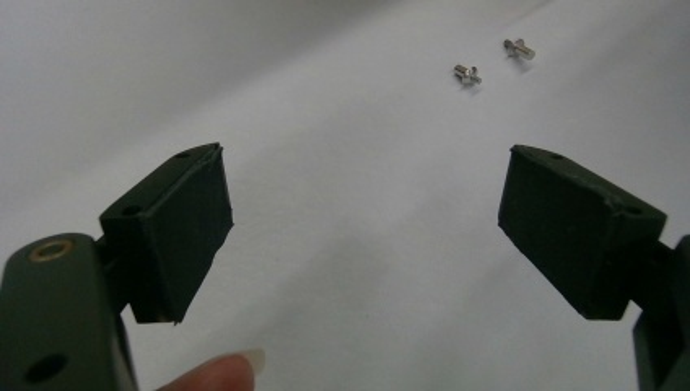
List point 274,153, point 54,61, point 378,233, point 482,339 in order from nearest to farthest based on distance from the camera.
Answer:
point 482,339
point 378,233
point 274,153
point 54,61

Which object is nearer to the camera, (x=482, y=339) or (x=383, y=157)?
(x=482, y=339)

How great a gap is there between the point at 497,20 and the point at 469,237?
0.135m

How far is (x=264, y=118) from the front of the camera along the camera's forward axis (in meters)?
0.176

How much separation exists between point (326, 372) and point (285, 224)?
0.059 meters

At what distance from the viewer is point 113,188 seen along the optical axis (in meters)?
0.162

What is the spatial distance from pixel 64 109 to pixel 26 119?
0.063 feet

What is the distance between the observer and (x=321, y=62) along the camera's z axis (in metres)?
0.192

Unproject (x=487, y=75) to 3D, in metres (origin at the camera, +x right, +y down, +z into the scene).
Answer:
(0.074, -0.061, 0.180)

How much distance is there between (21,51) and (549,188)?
0.288 m

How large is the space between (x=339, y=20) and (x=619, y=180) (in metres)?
0.165

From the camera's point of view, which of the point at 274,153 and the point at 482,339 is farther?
the point at 274,153

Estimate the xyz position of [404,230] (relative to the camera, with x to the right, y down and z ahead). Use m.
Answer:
(0.025, 0.015, 0.143)

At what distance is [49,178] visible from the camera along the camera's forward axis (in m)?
0.167

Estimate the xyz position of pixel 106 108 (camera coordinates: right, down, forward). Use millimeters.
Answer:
(-126, -46, 187)

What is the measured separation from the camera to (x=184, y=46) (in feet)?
0.676

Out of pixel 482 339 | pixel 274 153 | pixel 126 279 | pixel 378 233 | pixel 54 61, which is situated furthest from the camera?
pixel 54 61

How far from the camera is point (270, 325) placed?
0.424 feet

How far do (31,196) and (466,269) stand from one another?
19.6 centimetres

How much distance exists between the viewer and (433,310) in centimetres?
12.8

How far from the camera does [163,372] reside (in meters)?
0.124

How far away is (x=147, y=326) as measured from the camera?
132 mm
